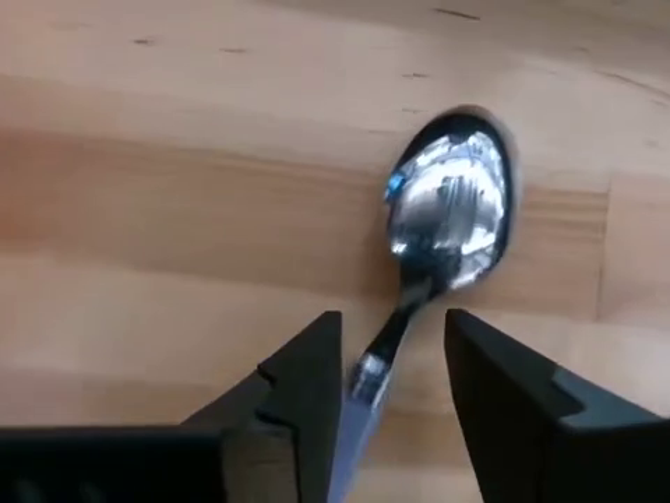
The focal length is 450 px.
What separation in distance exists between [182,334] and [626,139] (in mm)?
138

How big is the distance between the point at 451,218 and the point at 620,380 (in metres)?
0.071

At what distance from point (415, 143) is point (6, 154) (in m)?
0.105

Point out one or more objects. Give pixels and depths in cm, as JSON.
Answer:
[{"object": "purple-handled spoon", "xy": [448, 210], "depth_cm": 11.6}]

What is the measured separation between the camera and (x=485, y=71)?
0.127 meters

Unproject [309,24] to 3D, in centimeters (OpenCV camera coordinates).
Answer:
(-0.7, -6.2, 12.4)

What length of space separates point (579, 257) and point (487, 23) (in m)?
0.073

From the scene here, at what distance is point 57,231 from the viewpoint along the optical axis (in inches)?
4.65

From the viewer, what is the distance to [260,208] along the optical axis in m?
0.122

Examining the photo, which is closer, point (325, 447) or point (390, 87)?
point (325, 447)

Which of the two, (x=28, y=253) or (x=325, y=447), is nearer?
(x=325, y=447)

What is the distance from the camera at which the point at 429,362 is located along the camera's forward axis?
4.88 inches

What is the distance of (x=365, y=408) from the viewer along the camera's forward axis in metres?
0.120

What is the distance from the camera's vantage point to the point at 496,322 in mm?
126

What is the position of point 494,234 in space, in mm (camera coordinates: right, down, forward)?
(42, -5, 117)

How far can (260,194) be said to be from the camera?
12.2 centimetres

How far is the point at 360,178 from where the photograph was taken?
124 millimetres

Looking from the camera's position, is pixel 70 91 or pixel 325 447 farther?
pixel 70 91
